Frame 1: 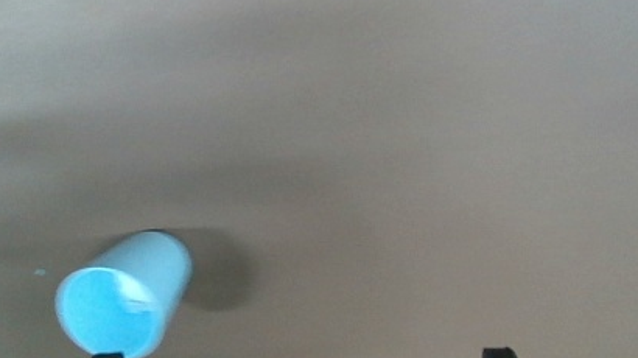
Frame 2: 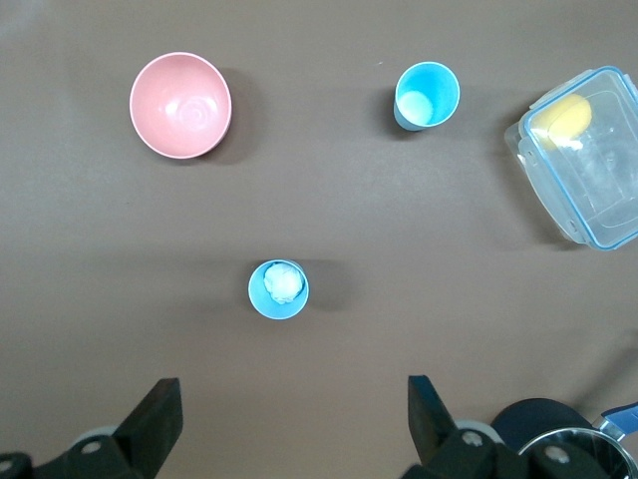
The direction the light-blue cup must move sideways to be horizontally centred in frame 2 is left.
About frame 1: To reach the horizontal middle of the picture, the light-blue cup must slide right.
